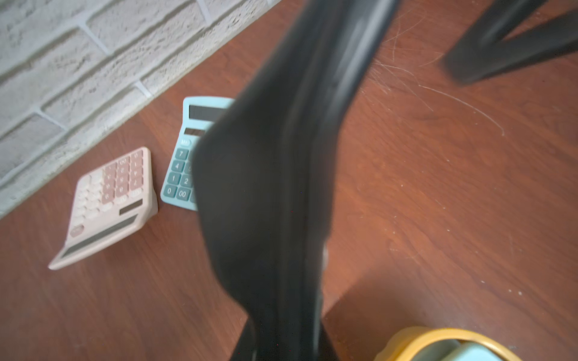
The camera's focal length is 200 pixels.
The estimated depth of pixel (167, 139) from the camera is 328 mm.
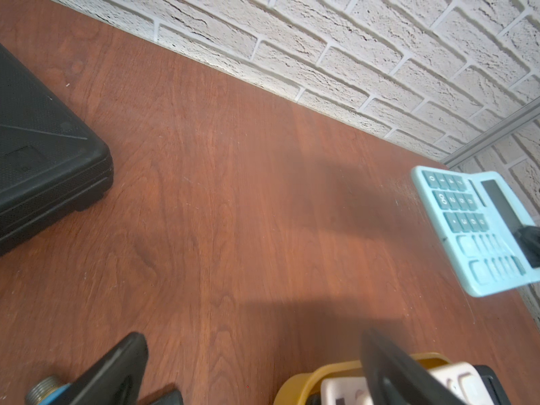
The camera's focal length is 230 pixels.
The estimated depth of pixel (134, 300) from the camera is 208 mm.
